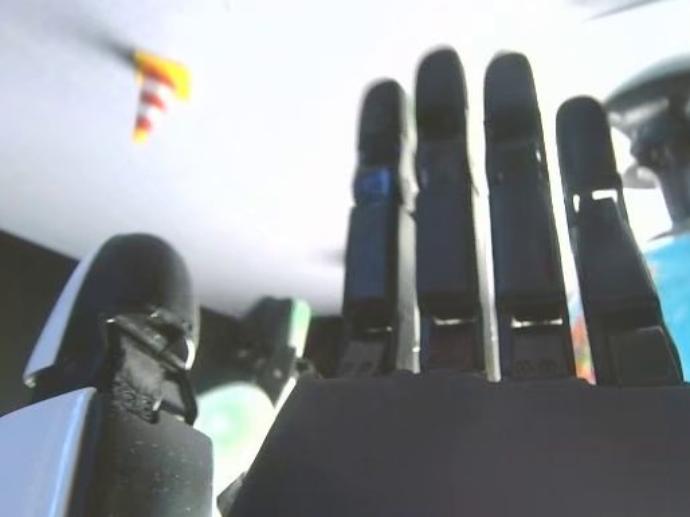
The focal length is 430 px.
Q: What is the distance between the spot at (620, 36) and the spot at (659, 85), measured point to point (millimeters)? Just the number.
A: 49
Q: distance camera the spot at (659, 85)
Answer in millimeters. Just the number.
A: 233
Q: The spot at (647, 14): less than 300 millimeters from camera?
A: Yes.
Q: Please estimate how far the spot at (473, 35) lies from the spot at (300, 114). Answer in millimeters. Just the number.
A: 150
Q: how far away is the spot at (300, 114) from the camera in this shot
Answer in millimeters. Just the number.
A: 337
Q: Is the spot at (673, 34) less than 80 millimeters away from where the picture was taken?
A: No.
